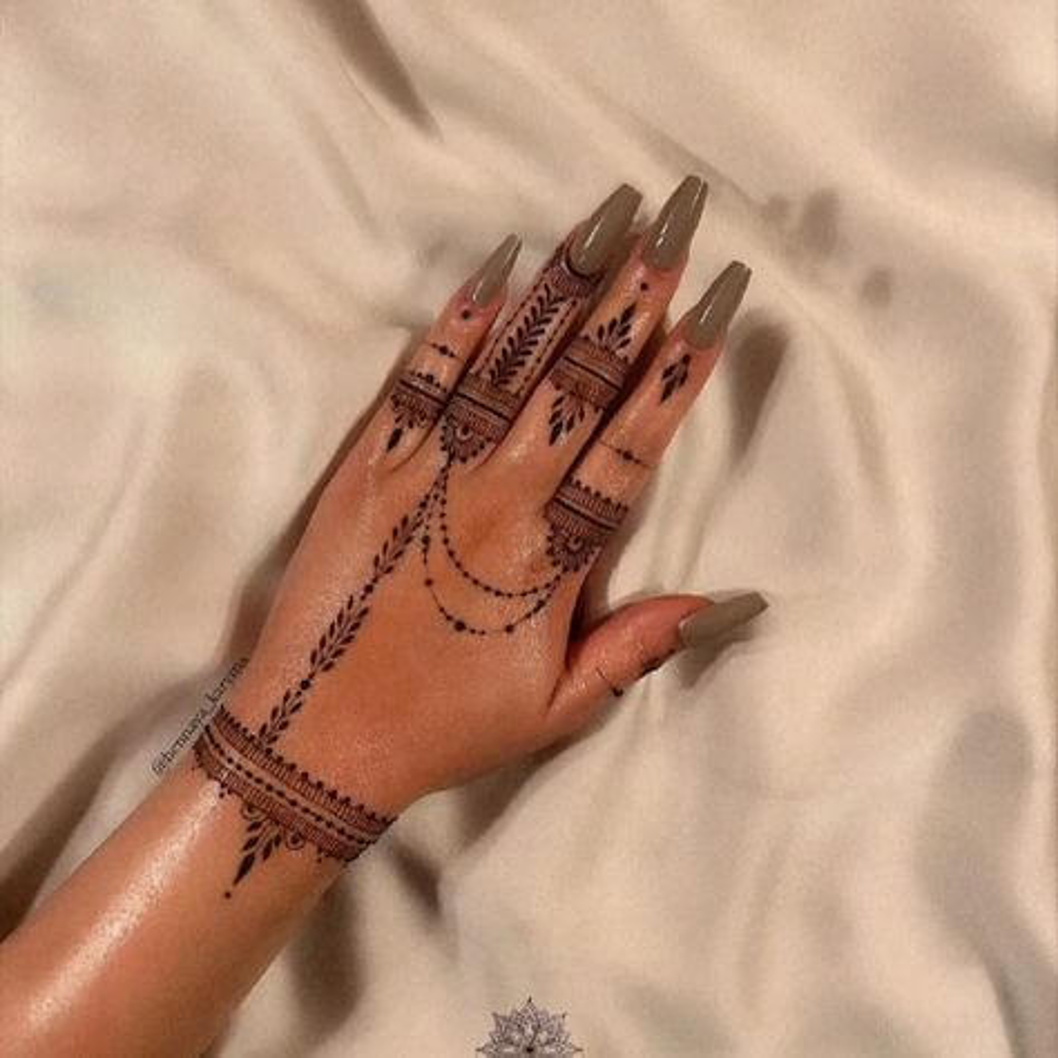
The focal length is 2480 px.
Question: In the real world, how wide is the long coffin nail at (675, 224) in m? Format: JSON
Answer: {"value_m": 0.011}

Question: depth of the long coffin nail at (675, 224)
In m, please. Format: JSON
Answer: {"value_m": 0.711}

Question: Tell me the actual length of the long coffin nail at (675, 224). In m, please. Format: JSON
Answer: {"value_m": 0.029}

